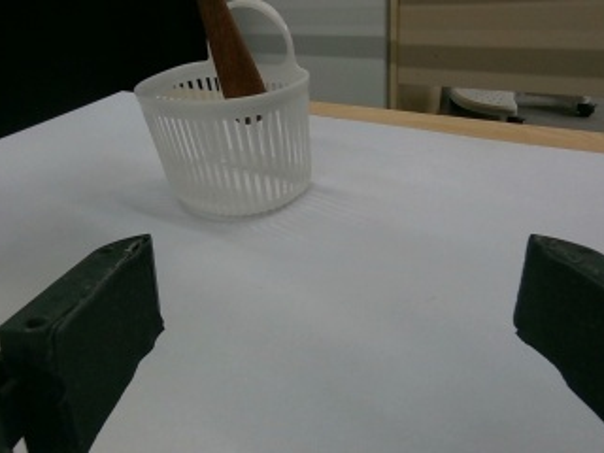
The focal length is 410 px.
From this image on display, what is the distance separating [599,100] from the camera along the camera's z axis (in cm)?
180.7

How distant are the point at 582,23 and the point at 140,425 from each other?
1.393 m

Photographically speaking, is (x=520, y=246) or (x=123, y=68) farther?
(x=123, y=68)

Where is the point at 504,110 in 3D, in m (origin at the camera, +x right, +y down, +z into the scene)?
(0.863, -0.494, 1.743)

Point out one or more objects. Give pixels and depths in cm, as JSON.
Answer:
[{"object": "basket", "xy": [231, 153], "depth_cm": 28.4}]

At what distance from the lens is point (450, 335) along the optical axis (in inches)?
8.31

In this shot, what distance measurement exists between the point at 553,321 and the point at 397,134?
357mm

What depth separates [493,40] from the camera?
1.245 m

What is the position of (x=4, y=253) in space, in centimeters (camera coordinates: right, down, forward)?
(-23.1, 2.1, 31.5)

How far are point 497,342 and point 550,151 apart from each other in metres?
0.229

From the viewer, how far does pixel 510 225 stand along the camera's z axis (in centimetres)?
27.9

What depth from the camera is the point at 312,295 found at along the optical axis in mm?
245

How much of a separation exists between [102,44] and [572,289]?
1.109 metres

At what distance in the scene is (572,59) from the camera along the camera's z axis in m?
1.163

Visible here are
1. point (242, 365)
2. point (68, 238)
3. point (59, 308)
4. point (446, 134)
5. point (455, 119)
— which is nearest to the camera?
point (59, 308)

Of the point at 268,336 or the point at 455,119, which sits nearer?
the point at 268,336

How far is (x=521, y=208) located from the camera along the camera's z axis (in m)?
0.294

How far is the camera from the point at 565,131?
0.424m
